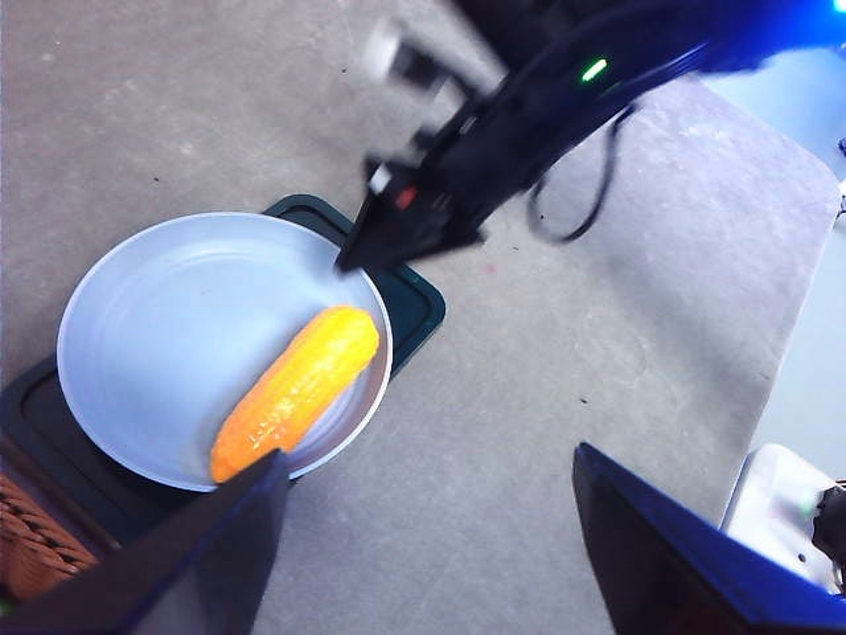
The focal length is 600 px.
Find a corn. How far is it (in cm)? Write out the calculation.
Pixel: (295, 390)
Endpoints: (214, 480), (366, 312)
Apparent span = sqrt((366 - 214)^2 + (480 - 312)^2) = 227 px
Actual span: about 13.5 cm
Depth = focal length * actual span / apparent span = 600 * 13.5 / 227 = 35.7 cm
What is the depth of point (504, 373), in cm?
46.1
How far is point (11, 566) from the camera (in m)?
0.29
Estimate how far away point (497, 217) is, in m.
0.55
